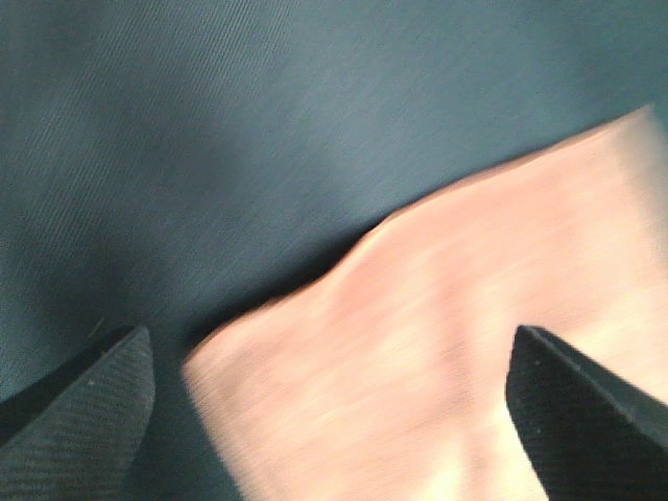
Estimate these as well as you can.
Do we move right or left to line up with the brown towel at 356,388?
Right.
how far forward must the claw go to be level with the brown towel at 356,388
0.12m.
